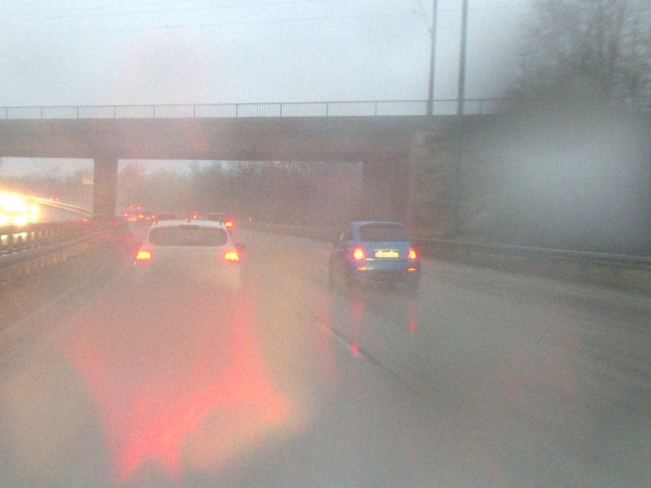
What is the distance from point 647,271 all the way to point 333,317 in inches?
444

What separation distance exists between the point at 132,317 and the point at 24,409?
2.61 metres

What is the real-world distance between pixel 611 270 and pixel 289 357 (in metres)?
16.0

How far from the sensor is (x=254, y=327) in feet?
47.4

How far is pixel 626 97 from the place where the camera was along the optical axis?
33769 millimetres

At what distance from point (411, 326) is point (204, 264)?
807cm

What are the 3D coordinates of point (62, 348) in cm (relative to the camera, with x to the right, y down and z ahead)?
(-321, 122, 1221)

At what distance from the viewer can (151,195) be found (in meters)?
14.3

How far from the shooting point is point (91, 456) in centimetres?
675

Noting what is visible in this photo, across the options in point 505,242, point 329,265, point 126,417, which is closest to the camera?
point 126,417

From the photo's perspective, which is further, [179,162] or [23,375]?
[179,162]

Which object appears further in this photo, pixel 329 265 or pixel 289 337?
pixel 329 265

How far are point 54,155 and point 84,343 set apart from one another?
7.33ft

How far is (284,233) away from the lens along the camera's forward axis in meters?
14.6

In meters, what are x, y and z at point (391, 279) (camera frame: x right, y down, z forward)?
(1.36, 0.70, 21.46)

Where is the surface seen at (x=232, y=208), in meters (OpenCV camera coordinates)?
(-1.33, -0.48, 14.46)

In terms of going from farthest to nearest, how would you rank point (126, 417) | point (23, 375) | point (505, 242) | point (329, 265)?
1. point (505, 242)
2. point (329, 265)
3. point (126, 417)
4. point (23, 375)

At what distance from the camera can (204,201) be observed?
1450cm

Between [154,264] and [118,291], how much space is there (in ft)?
2.04

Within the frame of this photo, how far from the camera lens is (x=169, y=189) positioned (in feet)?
47.2

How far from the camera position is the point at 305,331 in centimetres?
1416

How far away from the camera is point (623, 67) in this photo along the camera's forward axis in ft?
101

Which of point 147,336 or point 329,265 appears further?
point 329,265
